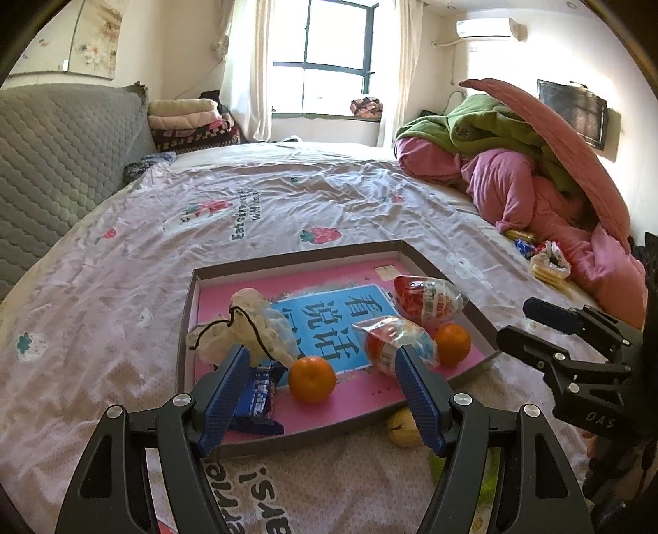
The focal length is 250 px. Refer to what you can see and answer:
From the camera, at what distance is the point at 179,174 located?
735mm

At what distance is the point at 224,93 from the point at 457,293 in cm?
263.3

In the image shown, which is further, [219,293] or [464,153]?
[464,153]

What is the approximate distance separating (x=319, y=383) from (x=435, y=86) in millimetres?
3638

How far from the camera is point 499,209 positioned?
0.56 metres

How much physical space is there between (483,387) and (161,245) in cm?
50.0

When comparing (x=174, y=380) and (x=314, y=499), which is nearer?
(x=314, y=499)

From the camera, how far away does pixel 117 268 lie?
31.1 cm

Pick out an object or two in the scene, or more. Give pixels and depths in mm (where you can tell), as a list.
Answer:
- blue candy wrapper [257,401]: 166 mm
- yellowish fruit [401,427]: 156 mm
- larger egg toy [428,300]: 237 mm
- wrapped egg toy [391,343]: 190 mm
- shallow box [288,257]: 331 mm
- bedspread [103,308]

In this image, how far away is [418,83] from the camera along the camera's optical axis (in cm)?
224.2

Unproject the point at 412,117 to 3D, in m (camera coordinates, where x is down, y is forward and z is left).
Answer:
(-2.007, 2.495, -1.067)

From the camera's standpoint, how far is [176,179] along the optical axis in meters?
0.69

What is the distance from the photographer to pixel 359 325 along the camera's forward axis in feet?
0.70

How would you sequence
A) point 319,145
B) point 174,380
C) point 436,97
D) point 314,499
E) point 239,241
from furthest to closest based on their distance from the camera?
point 436,97 → point 319,145 → point 239,241 → point 174,380 → point 314,499

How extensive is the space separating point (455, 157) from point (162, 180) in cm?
105.0

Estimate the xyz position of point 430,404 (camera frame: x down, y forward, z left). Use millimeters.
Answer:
(42, 74, -36)

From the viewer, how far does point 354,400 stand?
0.644 feet

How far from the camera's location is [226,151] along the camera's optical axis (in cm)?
120.4
